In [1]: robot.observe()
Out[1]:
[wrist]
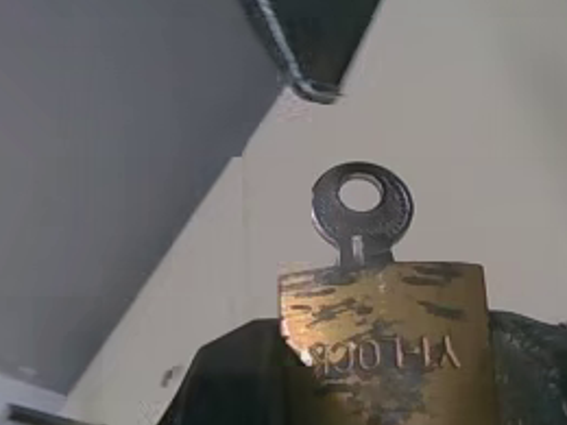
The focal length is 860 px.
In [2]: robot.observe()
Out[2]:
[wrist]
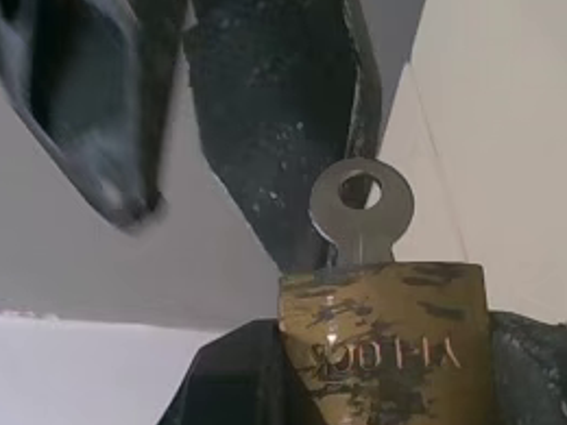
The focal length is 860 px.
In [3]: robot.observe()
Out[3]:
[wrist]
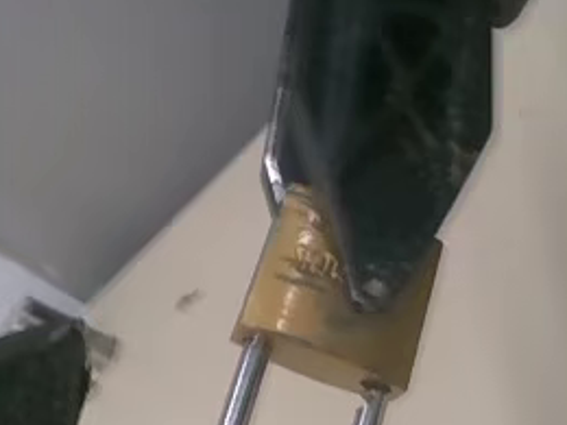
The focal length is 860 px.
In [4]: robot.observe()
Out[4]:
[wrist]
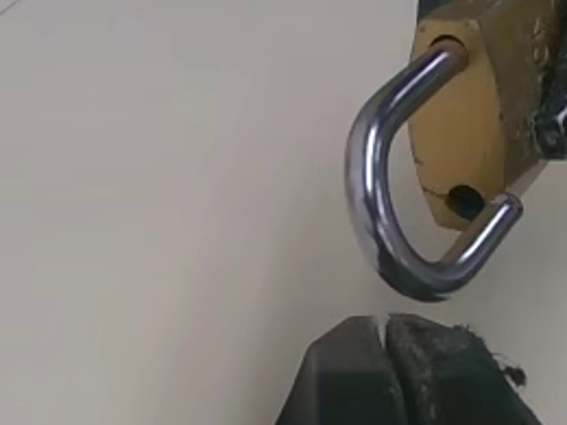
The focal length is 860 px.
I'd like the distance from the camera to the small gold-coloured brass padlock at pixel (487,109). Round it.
10cm or so.

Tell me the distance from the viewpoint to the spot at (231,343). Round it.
Around 26cm.

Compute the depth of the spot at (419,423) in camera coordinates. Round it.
About 7cm from the camera.

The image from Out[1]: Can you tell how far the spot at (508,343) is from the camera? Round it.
Depth: 9cm.

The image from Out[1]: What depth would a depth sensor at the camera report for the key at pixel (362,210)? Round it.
Around 11cm.

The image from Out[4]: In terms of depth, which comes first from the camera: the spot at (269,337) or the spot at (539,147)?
Should be the spot at (539,147).

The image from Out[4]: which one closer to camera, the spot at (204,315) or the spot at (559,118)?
That would be the spot at (559,118).

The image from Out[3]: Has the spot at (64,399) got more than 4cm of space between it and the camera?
yes

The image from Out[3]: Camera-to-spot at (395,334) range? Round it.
The camera is 11cm from the spot at (395,334).

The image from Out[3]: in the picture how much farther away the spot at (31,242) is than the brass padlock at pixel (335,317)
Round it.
That's about 68cm.

